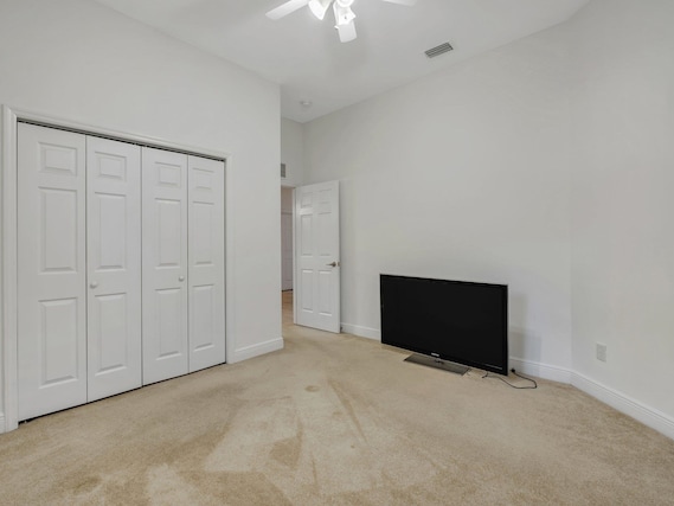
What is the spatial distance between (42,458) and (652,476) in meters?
3.25

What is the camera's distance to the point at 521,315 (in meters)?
3.09

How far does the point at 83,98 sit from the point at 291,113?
2.66 metres

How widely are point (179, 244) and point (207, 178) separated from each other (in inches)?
27.4

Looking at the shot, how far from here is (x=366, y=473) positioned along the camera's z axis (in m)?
1.71

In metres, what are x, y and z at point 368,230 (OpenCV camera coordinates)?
(0.40, -0.29, 4.24)

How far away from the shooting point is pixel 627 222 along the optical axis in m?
2.36

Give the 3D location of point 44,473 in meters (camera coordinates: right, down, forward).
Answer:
(-1.53, 1.15, 1.70)

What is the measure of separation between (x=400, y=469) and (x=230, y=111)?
10.8 ft

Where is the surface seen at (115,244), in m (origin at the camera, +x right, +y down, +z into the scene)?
(-1.75, -0.07, 2.59)

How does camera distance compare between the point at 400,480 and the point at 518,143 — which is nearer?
the point at 400,480

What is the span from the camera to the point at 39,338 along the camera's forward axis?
224 centimetres

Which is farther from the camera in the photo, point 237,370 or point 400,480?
point 237,370

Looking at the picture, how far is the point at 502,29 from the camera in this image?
2.88 m

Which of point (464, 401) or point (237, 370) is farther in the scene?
point (237, 370)

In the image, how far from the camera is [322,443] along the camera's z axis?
197cm

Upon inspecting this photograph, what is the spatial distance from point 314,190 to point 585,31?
3145 mm

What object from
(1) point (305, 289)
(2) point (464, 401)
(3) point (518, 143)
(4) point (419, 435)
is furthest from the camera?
(1) point (305, 289)

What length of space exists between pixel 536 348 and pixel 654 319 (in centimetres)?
97

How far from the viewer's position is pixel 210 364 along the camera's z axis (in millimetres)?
3204

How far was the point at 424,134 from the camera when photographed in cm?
371

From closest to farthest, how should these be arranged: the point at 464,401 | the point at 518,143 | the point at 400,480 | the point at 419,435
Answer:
the point at 400,480, the point at 419,435, the point at 464,401, the point at 518,143

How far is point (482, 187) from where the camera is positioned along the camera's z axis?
3.30 meters
